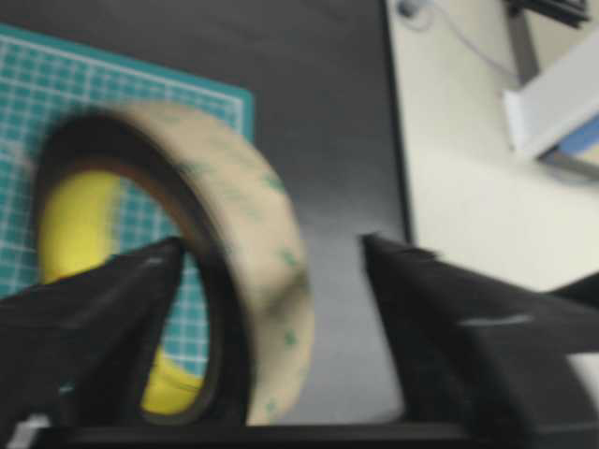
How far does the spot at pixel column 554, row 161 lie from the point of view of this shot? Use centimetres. 179.5 cm
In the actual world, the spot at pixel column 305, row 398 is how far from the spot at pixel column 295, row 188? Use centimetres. 14.2 cm
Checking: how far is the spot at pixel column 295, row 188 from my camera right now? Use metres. 0.415 m
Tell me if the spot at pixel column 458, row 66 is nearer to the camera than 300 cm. yes
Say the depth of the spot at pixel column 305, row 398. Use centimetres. 35.4 cm
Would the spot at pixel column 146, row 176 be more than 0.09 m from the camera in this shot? yes
